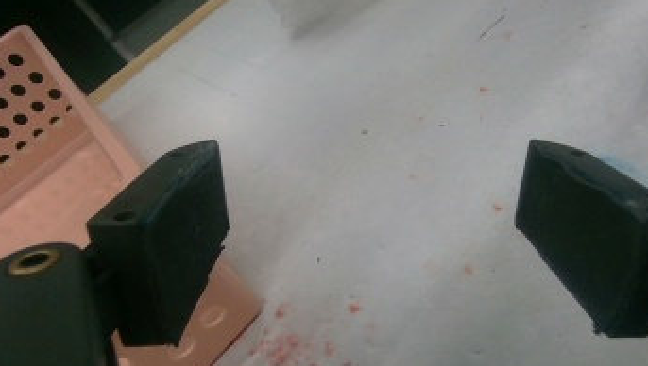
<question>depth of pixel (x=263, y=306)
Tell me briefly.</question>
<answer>About 0.176 m.</answer>
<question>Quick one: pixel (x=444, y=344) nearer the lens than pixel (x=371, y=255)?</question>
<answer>Yes</answer>
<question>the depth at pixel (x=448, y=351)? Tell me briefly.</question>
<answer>About 0.134 m from the camera.</answer>
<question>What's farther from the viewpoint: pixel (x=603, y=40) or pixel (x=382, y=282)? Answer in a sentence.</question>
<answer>Pixel (x=603, y=40) is more distant.</answer>
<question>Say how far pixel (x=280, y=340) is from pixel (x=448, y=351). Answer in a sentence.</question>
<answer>They're about 0.066 m apart.</answer>
